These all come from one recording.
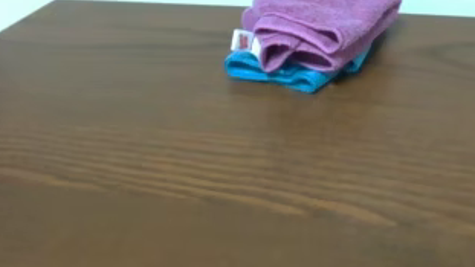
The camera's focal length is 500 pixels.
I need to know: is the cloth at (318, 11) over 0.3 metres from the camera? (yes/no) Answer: yes
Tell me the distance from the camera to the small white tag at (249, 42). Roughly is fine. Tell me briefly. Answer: Close to 0.47 metres.
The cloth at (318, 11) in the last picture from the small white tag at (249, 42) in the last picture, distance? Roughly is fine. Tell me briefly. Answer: approx 0.07 metres
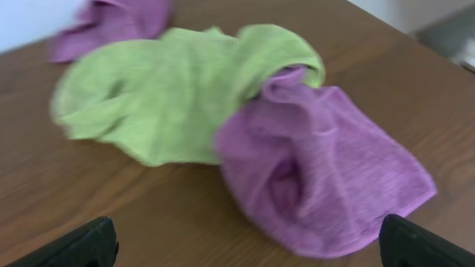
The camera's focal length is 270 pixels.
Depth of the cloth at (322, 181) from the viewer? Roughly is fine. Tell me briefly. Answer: 0.25 metres.
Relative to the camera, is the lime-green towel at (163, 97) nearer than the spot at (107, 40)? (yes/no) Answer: yes
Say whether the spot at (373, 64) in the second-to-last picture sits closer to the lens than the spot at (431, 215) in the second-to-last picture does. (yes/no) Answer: no
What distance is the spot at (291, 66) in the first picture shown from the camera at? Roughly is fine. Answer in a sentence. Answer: The depth is 0.47 metres.
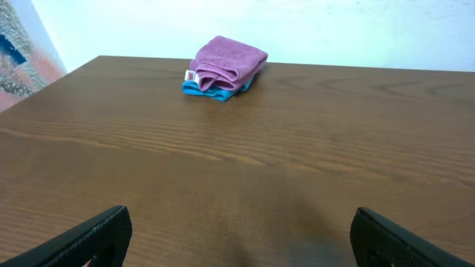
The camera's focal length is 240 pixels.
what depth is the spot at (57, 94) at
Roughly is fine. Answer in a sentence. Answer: The camera is 0.52 metres from the spot at (57, 94).
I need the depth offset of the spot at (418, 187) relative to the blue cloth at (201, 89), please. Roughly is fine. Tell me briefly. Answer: Just about -0.17 metres.
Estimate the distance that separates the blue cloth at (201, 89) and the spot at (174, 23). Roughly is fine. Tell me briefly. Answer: About 0.29 metres apart.
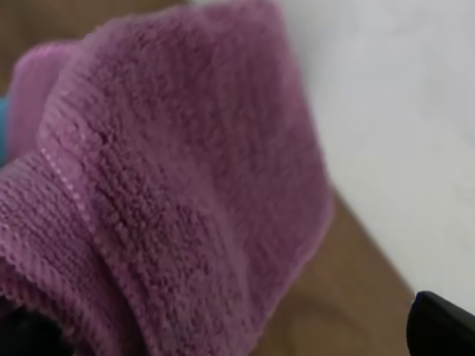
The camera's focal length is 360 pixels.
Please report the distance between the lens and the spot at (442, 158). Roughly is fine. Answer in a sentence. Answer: The spot at (442, 158) sits about 0.25 metres away.
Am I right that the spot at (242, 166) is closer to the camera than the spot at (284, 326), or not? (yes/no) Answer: yes
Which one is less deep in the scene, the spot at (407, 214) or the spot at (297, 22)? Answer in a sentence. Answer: It's the spot at (297, 22).
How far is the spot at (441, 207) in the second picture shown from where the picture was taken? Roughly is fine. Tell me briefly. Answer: Roughly 0.26 metres from the viewpoint.
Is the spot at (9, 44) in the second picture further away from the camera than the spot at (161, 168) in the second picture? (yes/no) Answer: yes
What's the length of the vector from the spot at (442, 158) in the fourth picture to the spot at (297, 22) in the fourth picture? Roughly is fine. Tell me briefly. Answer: Approximately 0.14 metres.
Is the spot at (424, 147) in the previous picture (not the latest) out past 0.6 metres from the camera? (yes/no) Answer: no
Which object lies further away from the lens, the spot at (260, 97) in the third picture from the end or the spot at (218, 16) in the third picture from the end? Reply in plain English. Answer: Probably the spot at (218, 16) in the third picture from the end.
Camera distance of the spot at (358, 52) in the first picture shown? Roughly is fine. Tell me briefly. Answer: About 0.46 metres.
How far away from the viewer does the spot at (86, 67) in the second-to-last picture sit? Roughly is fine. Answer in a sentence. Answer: I'd estimate 0.62 metres.
